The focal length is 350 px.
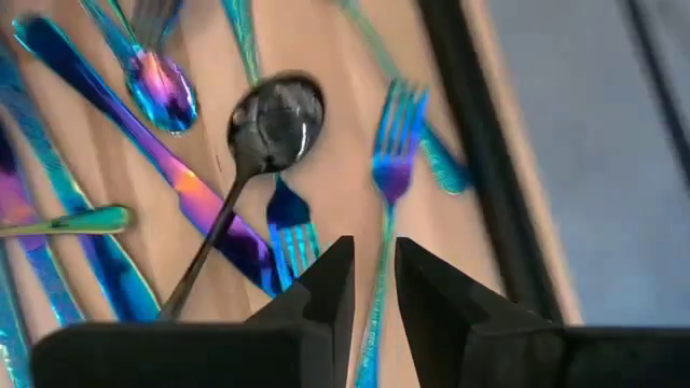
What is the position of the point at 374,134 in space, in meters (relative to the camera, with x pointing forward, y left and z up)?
(0.208, -0.019, 0.034)

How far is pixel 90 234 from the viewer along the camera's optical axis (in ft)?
0.60

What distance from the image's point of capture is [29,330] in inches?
6.92

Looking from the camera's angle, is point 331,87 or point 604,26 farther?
point 604,26

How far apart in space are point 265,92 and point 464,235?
143 millimetres

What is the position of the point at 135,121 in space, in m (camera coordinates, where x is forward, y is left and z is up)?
(0.191, 0.114, 0.039)

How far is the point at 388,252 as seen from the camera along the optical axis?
0.660ft

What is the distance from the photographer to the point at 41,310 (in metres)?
0.18

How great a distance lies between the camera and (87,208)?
184 millimetres

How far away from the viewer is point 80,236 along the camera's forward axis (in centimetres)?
18.1

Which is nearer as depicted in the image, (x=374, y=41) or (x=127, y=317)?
(x=127, y=317)

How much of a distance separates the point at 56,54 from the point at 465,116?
23.1cm

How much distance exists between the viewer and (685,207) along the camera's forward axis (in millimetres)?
893

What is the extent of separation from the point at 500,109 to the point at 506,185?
44 millimetres

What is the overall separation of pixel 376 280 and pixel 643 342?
0.551 feet

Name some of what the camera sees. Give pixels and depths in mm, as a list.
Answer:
- dark spoon (275,116): 198 mm
- blue fork (390,146): 208 mm

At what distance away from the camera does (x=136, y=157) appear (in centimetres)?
19.1
